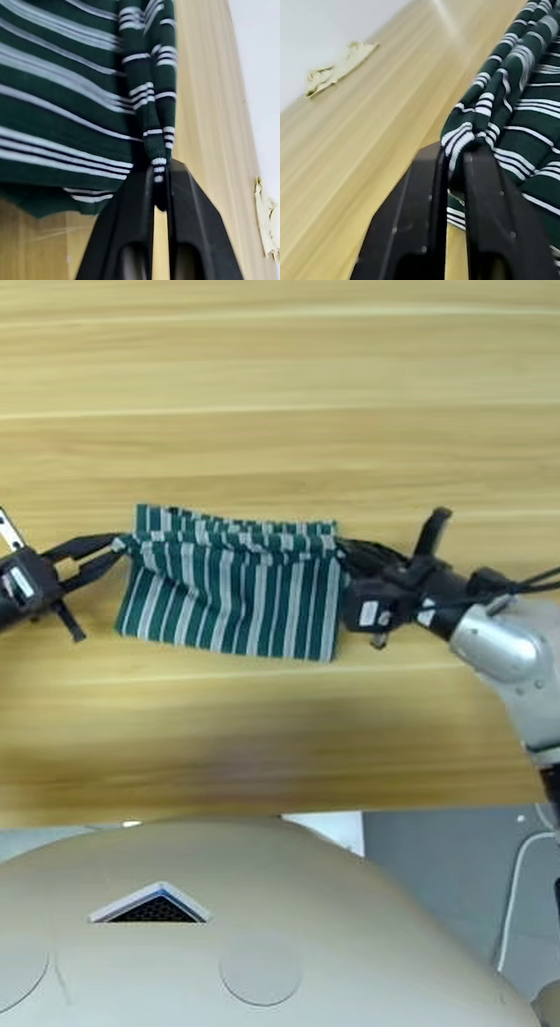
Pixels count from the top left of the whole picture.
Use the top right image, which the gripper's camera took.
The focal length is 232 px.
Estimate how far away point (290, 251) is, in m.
0.199
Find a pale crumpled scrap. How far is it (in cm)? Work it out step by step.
Position in the image: (341, 65)
Edges: (305, 90), (372, 44)
Size in the image = √((372 − 305)² + (90 − 44)²) = 81 px
True size ≈ 22.3 cm
Distance = focal length × true size / size in the image = 232 × 22.3 / 81 = 63.9 cm
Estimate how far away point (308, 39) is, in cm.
65.0
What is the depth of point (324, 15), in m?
0.678
